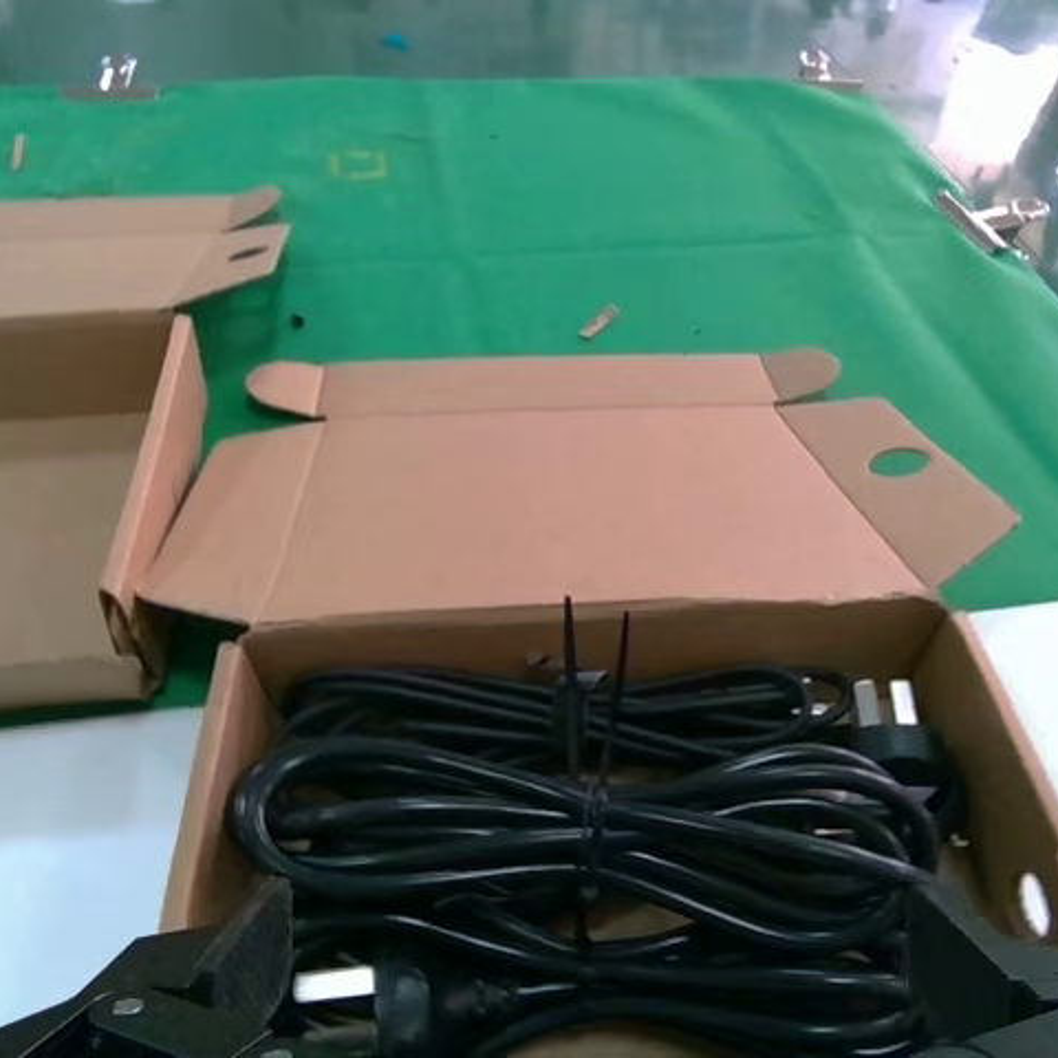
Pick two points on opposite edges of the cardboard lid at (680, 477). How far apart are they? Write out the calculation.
Actual size: about 32.1 cm
Edges: (189, 498), (957, 466)
Apparent size = sqrt((957 - 189)^2 + (498 - 466)^2) = 769 px
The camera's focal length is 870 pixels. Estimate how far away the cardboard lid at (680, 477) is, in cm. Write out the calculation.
Distance = focal length * actual size / apparent size = 870 * 32.1 / 769 = 36.3 cm
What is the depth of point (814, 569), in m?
0.314
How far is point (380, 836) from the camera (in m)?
0.238
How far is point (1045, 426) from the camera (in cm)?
46.0
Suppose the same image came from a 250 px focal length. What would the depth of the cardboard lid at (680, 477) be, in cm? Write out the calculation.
Distance = focal length * actual size / apparent size = 250 * 32.1 / 769 = 10.4 cm
